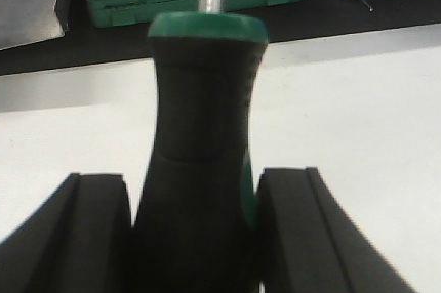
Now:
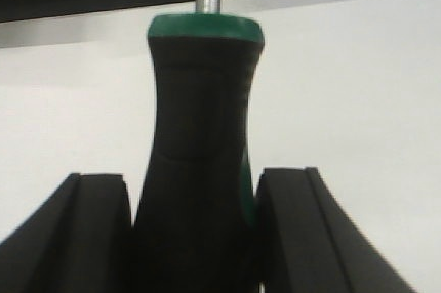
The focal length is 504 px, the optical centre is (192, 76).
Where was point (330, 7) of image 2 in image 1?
[384, 60]
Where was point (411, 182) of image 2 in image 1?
out of view
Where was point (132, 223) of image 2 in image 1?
on the gripper
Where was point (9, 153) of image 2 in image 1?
hidden
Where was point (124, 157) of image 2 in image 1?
hidden
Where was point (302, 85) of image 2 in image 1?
[363, 172]
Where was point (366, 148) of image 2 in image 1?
out of view
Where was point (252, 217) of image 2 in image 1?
on the gripper
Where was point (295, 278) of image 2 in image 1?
on the gripper
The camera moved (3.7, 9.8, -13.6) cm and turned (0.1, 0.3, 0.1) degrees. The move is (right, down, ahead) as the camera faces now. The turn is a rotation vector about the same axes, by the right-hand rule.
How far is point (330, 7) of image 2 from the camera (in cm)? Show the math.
In image 1: (384, 60)
Lens distortion: small
Without the rotation = (384, 60) rotated by (-0.1, -0.3, -0.1) degrees = (381, 61)
Shift in y = 61 − 7 = 54 px
Pixels from centre = 61 − 76 = -15 px
Depth = (focal length × move down − pixels from centre × move ahead) ÷ shift = (504 × 9.8 − (-15) × (-13.6)) ÷ 54 = (4939.2 − 204) ÷ 54 = 4735.2 ÷ 54 = 87.7 cm
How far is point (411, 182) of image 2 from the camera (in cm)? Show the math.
In image 1: out of view, so can't triangulate
Depth ≈ 55.8 cm
